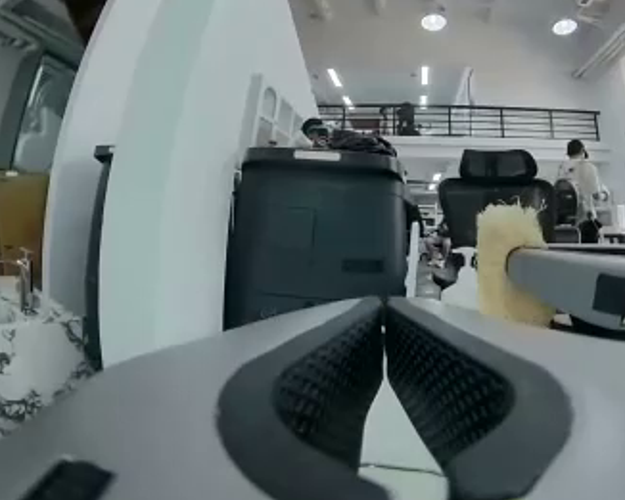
Operator: In three-dimensional space, how far apart are the sponge at (x=509, y=248) and the point at (x=326, y=98)? In centimetres, please. Leave out the unit.
Robot: 697
Operator: Range to the sponge at (x=509, y=248)? In centimetres, please. Leave out the unit.
Robot: 16
Operator: The point at (x=311, y=41) is how far from the camera? In centimetres, please. Leave out the unit.
Robot: 544
Operator: Depth comparison between the point at (x=133, y=215) and the point at (x=608, y=177): which is farther?
Robot: point at (x=608, y=177)
Operator: What's nearer the camera in this picture, the point at (x=326, y=98) or the point at (x=378, y=207)?
Robot: point at (x=378, y=207)
